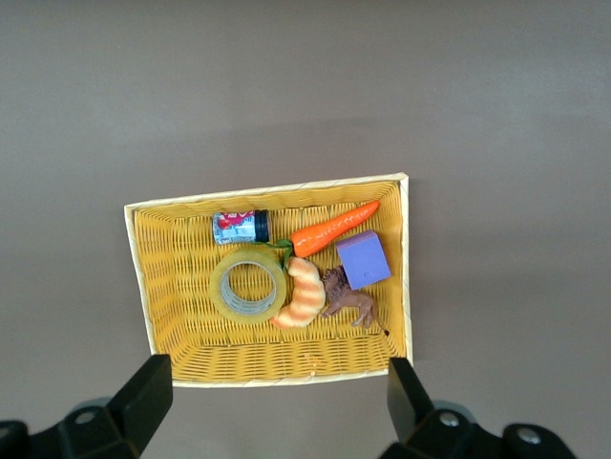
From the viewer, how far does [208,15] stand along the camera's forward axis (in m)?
0.522

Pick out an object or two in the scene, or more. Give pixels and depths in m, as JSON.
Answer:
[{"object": "basket", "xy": [268, 376], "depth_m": 0.552}, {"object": "tape", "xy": [249, 285], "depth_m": 0.589}]

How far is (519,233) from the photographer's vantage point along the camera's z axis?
570mm

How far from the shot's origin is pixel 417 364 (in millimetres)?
611

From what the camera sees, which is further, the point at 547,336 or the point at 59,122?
the point at 547,336

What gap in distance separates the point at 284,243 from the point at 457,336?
32.3cm

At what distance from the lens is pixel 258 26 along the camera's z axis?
1.717 ft

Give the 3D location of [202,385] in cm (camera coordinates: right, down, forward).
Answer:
(-15.7, 23.1, 54.9)

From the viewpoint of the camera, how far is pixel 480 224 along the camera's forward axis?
1.864 ft

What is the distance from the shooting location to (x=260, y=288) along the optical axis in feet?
1.932

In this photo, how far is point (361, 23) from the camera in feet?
1.708

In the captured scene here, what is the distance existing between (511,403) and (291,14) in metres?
0.709

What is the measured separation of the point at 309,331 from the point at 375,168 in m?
0.277

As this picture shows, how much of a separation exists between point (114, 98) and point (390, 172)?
16.82 inches

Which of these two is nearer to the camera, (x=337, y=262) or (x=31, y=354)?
(x=337, y=262)

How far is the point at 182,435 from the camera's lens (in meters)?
0.644

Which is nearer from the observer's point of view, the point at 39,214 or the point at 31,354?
the point at 39,214

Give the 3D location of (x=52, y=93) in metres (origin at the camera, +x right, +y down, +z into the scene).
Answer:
(-0.381, -0.204, 0.544)
